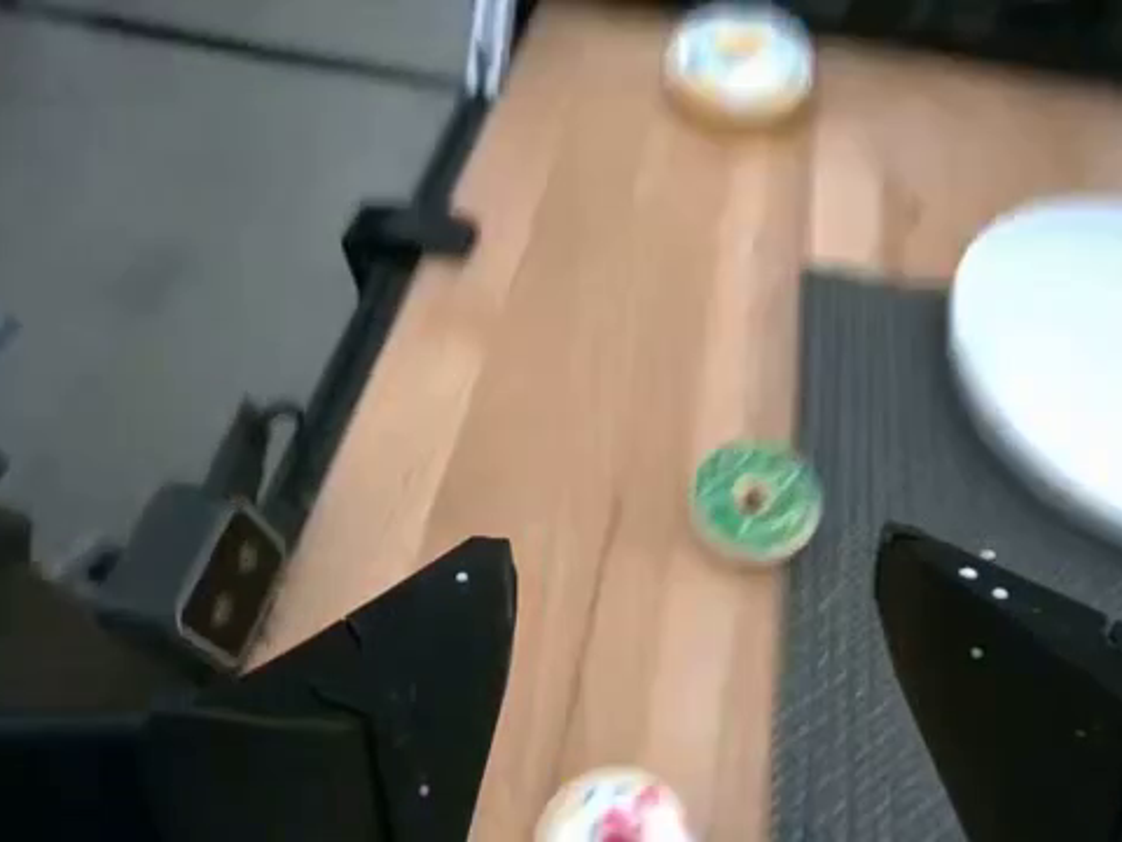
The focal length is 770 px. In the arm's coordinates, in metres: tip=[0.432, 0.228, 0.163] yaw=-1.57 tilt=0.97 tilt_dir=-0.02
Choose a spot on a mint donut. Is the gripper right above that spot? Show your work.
Mint donut: pixel (753, 492)
Spot straight below the gripper: (644, 772)
Offset right in the image ≈ 0.041 m
Offset up in the image ≈ 0.096 m
Image right, in the arm's axes = (cos(yaw), sin(yaw)) = (cos(-1.57), sin(-1.57)) = (0.001, -1.000)
Image up, in the arm's axes = (-sin(yaw), cos(yaw)) = (1.000, 0.001)
Move = offset right × image right + offset up × image up = 0.041 × (0.001, -1.000) + 0.096 × (1.000, 0.001) = (0.096, -0.041) m
Target = tip + move = (0.432, 0.228) + (0.096, -0.041) = (0.528, 0.187) m
Length of the move = √(0.096² + (-0.041)²) = 0.104 m
Lined up (within 0.02 m)? 0.104 ≥ 0.02, so no
